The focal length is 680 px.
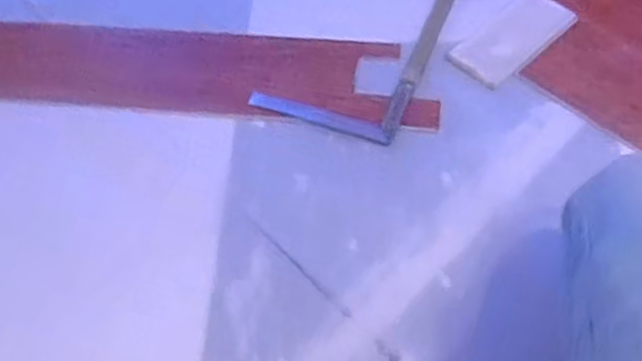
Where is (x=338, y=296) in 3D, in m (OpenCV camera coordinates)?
(0.024, 0.149, 0.905)

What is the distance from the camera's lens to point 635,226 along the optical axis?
0.611 metres

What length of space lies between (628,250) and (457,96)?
0.505 metres

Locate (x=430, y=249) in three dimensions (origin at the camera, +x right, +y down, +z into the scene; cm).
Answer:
(15.1, 9.2, 93.8)

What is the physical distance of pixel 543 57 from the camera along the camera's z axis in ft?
3.506

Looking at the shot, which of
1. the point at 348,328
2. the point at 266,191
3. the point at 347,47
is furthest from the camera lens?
the point at 347,47

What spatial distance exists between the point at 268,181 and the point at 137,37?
365 millimetres

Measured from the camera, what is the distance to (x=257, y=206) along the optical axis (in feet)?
3.170

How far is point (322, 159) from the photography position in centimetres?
100.8

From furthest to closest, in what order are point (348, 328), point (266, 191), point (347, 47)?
1. point (347, 47)
2. point (266, 191)
3. point (348, 328)

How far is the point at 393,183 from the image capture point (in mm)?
987

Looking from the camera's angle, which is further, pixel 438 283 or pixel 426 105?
pixel 426 105

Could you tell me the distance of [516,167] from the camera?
3.229 feet

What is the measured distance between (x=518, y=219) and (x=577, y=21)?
38.3cm

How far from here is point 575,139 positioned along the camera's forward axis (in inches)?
38.88

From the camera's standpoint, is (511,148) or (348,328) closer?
(348,328)

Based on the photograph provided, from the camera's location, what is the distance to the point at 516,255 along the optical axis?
3.044ft

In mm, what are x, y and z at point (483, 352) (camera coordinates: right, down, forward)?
(205, 213, 866)

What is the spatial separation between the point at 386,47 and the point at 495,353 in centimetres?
50.9

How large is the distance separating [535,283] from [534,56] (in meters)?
0.381

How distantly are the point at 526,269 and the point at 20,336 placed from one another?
25.69 inches

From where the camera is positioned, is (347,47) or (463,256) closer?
(463,256)

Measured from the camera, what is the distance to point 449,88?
3.467 ft
